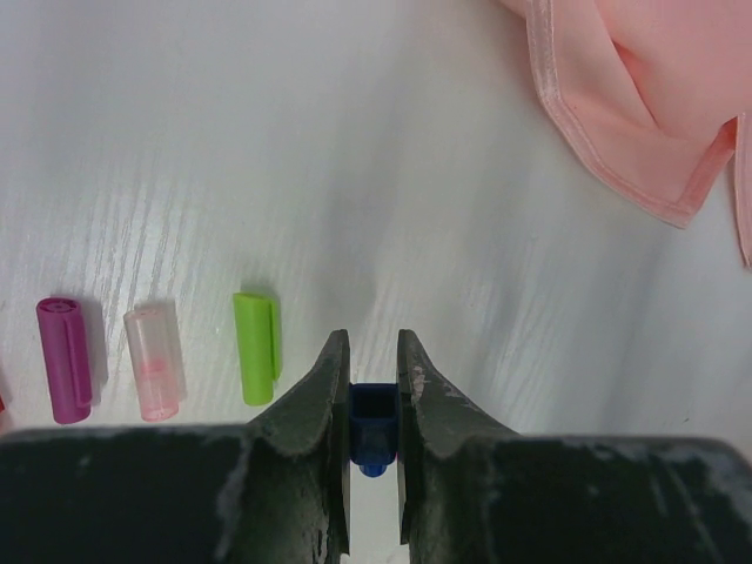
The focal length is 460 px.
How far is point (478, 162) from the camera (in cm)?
17.3
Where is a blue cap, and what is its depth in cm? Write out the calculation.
Position in the image: (373, 409)
Edge pixels: (373, 383), (373, 477)
Span in pixels = 477 - 383 = 94 px
Physical span ~ 2.3 cm
Distance = focal length * physical span / span in pixels = 460 * 2.3 / 94 = 11.3 cm
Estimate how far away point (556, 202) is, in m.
0.18
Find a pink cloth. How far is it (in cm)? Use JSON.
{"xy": [635, 106], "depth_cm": 16.3}
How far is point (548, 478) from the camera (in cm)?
3.2
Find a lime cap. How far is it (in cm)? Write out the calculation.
Position in the image: (257, 364)
Edge pixels: (255, 292), (258, 405)
Span in pixels = sqrt((258 - 255)**2 + (405 - 292)**2) = 113 px
Physical span ~ 4.2 cm
Distance = focal length * physical span / span in pixels = 460 * 4.2 / 113 = 17.1 cm
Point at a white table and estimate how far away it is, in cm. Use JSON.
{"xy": [353, 142], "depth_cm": 16.1}
